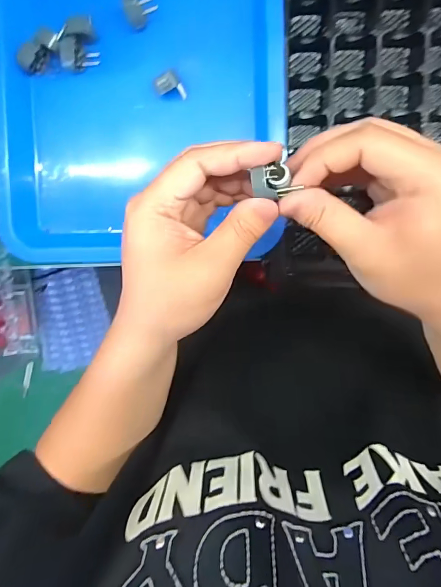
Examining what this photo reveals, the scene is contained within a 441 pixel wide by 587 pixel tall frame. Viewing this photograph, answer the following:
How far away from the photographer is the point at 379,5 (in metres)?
0.279

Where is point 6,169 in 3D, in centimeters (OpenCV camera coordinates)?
(-19.9, -11.8, 32.8)

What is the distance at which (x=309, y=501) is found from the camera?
27.7 centimetres

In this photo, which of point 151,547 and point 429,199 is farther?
point 151,547

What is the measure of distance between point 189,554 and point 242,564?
0.101 ft

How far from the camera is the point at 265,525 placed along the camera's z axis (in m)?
0.245

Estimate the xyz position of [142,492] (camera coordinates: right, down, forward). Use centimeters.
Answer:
(-5.6, 13.3, 29.6)

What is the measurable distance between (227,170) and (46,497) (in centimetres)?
27.3

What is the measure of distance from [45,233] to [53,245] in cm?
1.5

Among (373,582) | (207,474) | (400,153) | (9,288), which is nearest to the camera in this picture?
(400,153)

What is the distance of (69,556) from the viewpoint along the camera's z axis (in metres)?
0.255

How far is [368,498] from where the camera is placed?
0.266 metres

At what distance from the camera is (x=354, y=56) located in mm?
308

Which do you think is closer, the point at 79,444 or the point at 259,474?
the point at 259,474

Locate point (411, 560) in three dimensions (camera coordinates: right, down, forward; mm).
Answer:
(97, 131, 228)

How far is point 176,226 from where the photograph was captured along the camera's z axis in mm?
212

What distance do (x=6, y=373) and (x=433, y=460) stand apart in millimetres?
1985

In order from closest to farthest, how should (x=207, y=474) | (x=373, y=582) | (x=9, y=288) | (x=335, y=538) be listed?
(x=373, y=582)
(x=335, y=538)
(x=207, y=474)
(x=9, y=288)

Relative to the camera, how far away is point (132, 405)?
0.303 metres

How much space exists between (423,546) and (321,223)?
172 millimetres

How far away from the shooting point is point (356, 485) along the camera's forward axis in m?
0.276

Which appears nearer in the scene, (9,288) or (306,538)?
(306,538)

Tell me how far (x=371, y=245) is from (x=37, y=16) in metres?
0.355
